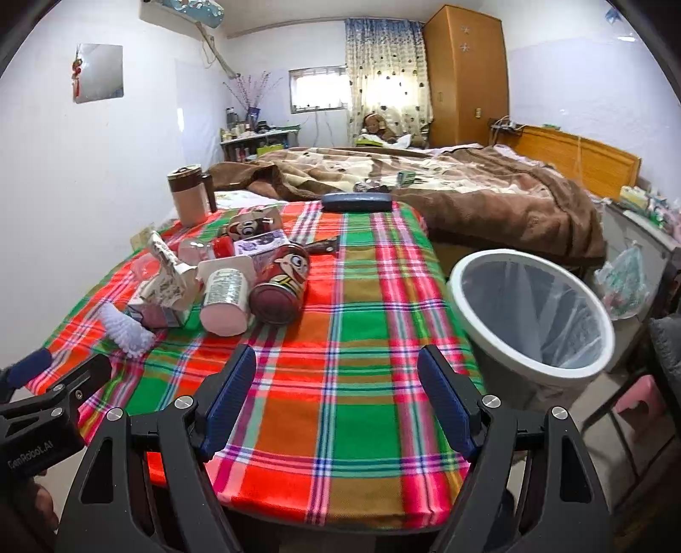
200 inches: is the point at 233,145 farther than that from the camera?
No.

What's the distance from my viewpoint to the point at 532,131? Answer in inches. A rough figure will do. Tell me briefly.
Measured from the camera, the point at 532,131 is 48 inches away.

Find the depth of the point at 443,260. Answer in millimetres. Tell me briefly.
From the viewpoint of this photo, the point at 443,260 is 744 millimetres away.

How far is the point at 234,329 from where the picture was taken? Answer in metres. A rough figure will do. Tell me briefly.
The point at 234,329 lies at roughly 0.23 metres from the camera.

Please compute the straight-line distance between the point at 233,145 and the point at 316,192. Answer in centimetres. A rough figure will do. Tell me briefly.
As the crow flies, the point at 233,145 to the point at 316,192 is 199 centimetres.

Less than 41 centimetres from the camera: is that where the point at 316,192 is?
No.

